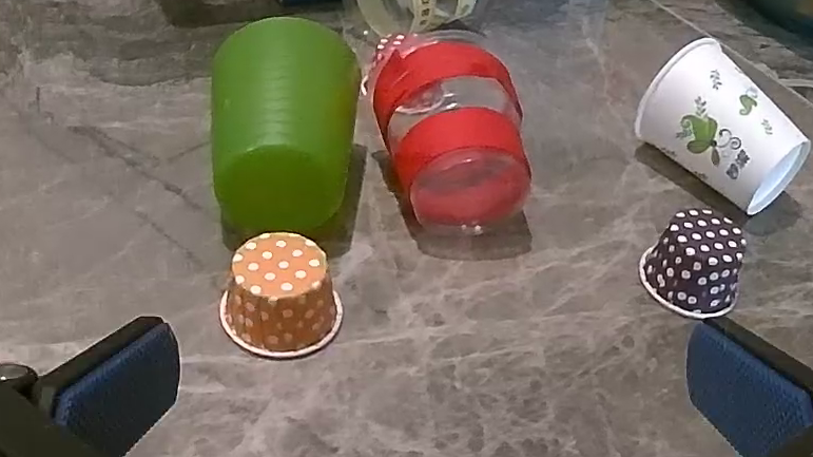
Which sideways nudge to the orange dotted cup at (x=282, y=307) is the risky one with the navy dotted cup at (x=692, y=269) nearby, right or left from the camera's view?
Right
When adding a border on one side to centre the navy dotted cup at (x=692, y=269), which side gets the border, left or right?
Right
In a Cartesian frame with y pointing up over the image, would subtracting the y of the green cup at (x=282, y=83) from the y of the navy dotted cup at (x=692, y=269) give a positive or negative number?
Negative
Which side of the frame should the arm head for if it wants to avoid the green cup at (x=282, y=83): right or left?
Right
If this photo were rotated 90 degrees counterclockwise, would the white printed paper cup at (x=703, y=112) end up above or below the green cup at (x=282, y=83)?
Above
